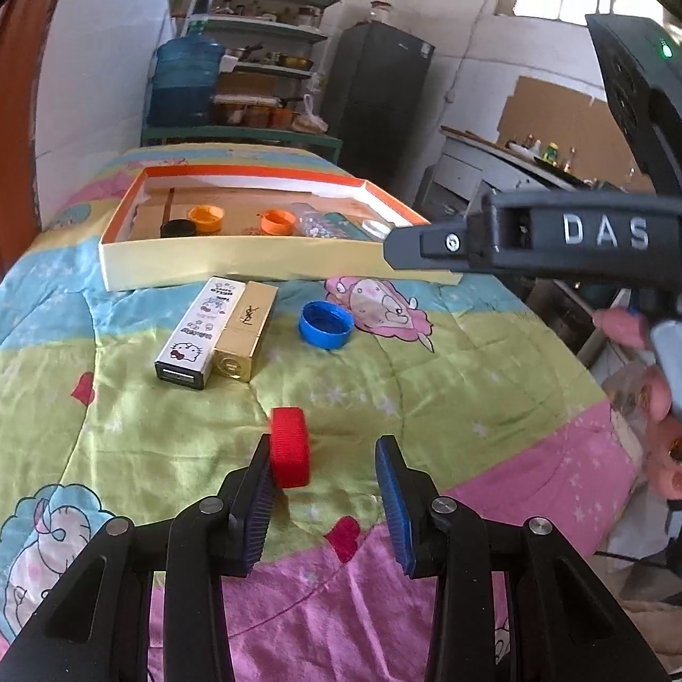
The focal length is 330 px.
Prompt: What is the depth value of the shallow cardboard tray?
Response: The camera sees the shallow cardboard tray at a depth of 18.2 cm.

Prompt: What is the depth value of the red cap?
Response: The camera sees the red cap at a depth of 10.6 cm.

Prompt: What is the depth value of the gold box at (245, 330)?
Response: The camera sees the gold box at (245, 330) at a depth of 15.3 cm.

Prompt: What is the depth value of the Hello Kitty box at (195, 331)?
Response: The camera sees the Hello Kitty box at (195, 331) at a depth of 15.1 cm.

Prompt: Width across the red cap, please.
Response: The estimated width of the red cap is 1.4 cm.

